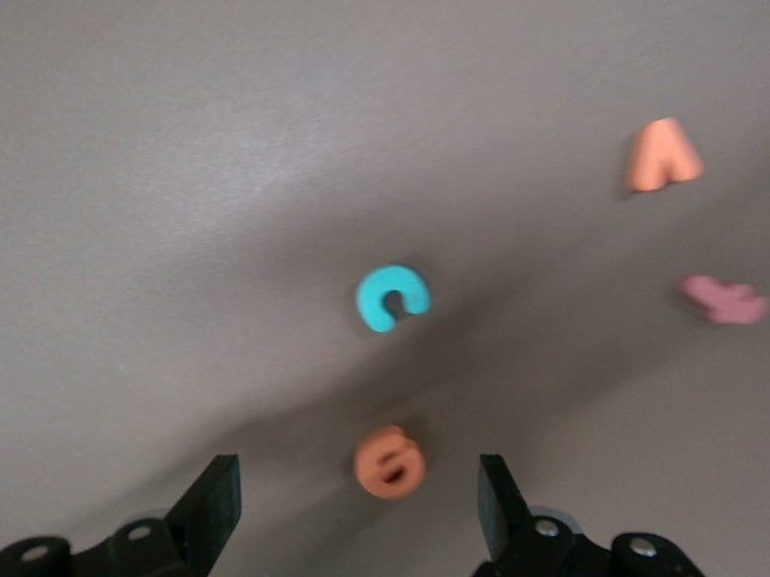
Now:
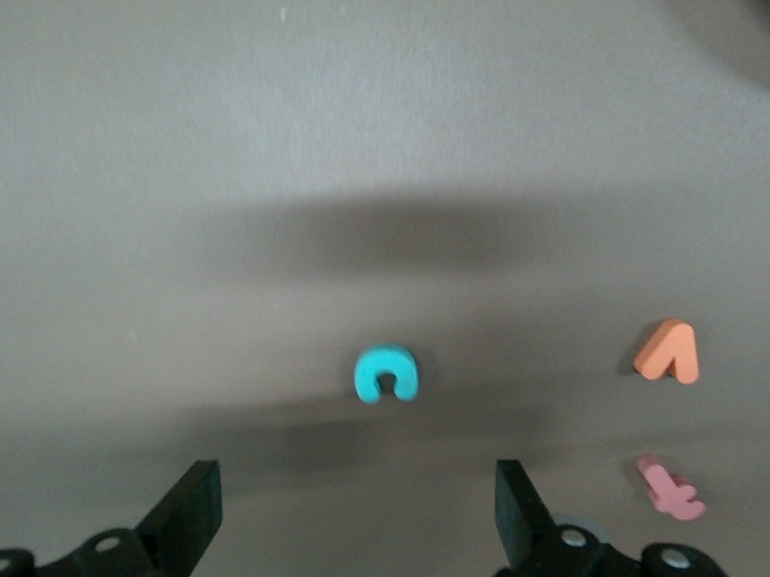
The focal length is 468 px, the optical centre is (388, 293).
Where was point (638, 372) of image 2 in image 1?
[638, 190]
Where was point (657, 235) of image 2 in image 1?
[597, 43]
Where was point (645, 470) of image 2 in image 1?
[691, 289]
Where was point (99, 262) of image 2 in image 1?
[57, 301]
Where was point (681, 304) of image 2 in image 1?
[651, 104]
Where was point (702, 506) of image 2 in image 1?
[761, 301]
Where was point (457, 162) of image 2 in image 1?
[371, 50]
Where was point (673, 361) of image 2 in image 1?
[669, 162]
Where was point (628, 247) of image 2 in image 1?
[574, 67]
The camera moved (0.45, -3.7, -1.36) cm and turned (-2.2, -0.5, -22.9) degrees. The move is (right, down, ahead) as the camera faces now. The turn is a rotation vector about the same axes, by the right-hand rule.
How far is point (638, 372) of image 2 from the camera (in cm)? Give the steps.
Same point in image 1: (638, 190)
Lens distortion: small
With the camera's turn undone = (638, 190) rotated by (2.2, 0.5, 22.9) degrees = (669, 279)
Shift in y = 279 - 372 = -93 px
Pixels from centre = 279 - 293 = -14 px
Depth = (focal length × move down - pixels from centre × move ahead) / shift = (468 × (-3.7) - (-14) × (-1.36)) / (-93) = (-1731.6 - 19.04) / (-93) = -1750.64 / (-93) = 18.8 cm
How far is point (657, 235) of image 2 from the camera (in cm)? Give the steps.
Same point in image 1: (597, 43)
Lens distortion: small
With the camera's turn undone = (597, 43) rotated by (2.2, 0.5, 22.9) degrees = (692, 124)
Shift in y = 124 - 235 = -111 px
Pixels from centre = 124 - 293 = -169 px
Depth = (focal length × move down - pixels from centre × move ahead) / shift = (468 × (-3.7) - (-169) × (-1.36)) / (-111) = (-1731.6 - 229.84) / (-111) = -1961.44 / (-111) = 17.7 cm
